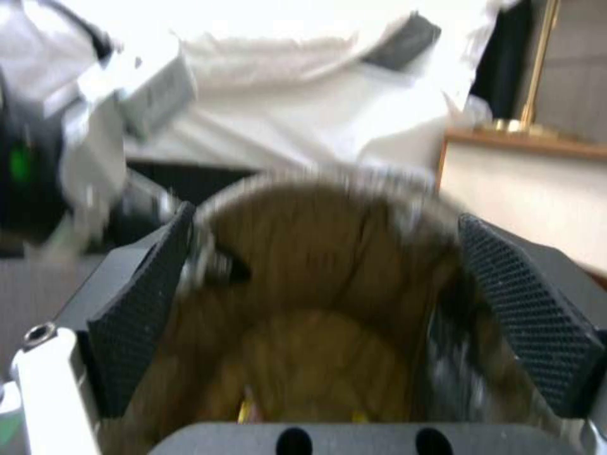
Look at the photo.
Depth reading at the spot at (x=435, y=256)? Approx. 21.4 centimetres.
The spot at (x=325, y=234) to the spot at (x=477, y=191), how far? Approx. 61.0 centimetres.
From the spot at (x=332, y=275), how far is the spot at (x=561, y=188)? Approx. 55.5 centimetres.
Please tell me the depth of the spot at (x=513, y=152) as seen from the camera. Approx. 64.2 centimetres.
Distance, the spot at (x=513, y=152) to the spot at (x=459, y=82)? Approx. 26.5 centimetres.
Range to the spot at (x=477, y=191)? Approx. 71.2 centimetres.
